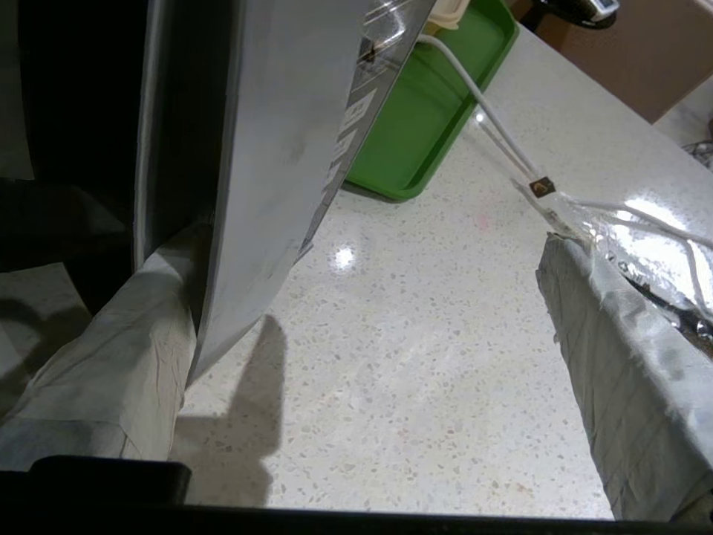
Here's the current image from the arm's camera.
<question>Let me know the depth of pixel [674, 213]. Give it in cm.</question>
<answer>Close to 50.2 cm.</answer>
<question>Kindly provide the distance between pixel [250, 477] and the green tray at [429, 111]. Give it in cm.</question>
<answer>~31.7 cm</answer>
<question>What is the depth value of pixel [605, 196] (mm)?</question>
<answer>Approximately 468 mm.</answer>
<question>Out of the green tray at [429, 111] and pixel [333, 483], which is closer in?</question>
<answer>The nearer one is pixel [333, 483].</answer>
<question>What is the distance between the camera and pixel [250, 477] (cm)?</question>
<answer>I'd say 22.8 cm.</answer>
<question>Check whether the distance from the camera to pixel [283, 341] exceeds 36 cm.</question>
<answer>no</answer>
